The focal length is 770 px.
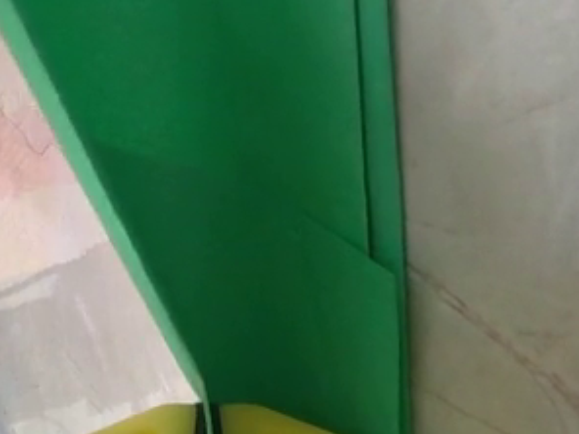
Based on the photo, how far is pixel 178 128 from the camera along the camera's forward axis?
7.6 cm

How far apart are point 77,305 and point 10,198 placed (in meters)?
0.051

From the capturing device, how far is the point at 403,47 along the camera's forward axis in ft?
0.230

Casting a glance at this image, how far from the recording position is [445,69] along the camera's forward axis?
67mm

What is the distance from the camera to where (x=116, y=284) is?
0.487ft

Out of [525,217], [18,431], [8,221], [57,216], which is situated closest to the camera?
[525,217]

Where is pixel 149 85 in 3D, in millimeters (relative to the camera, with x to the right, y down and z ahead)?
(-14, -13, 74)

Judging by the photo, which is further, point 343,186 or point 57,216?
point 57,216

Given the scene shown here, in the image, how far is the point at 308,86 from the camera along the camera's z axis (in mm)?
75

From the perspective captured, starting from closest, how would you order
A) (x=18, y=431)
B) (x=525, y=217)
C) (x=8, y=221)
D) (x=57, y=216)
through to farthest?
(x=525, y=217) < (x=57, y=216) < (x=8, y=221) < (x=18, y=431)

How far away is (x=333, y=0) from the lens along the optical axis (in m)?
0.071

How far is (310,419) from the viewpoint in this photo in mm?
89

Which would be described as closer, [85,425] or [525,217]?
[525,217]

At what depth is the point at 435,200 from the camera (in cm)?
7.2

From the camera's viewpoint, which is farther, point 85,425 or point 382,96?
point 85,425

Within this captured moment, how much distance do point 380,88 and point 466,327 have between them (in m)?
0.023

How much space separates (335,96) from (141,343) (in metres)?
0.084

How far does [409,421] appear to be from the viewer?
0.082 metres

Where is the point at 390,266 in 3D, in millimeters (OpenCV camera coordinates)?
(10, 5, 77)

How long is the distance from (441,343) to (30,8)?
50 mm

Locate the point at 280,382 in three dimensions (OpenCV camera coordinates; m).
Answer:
(-0.001, 0.018, 0.088)

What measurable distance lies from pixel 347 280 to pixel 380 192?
0.010 meters

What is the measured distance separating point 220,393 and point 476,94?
4.5cm
